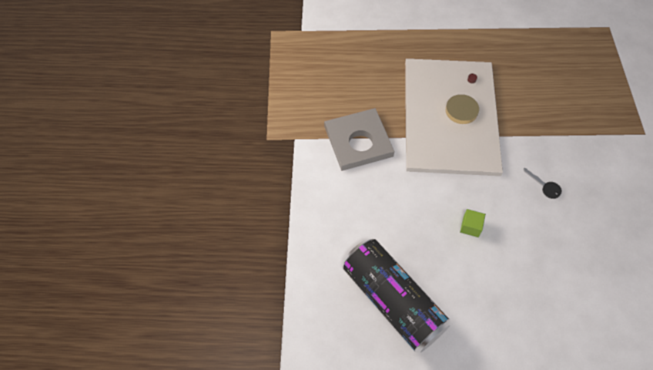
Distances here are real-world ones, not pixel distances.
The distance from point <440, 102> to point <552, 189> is 0.192 m.
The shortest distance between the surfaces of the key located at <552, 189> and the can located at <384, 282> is 0.226 m.
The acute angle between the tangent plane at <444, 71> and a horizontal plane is 0°.
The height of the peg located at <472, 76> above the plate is 0.007 m.
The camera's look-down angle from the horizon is 61°.
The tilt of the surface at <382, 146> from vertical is 90°.
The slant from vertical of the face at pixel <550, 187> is 90°.
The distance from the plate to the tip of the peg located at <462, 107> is 0.008 m.
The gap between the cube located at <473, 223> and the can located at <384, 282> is 0.099 m.
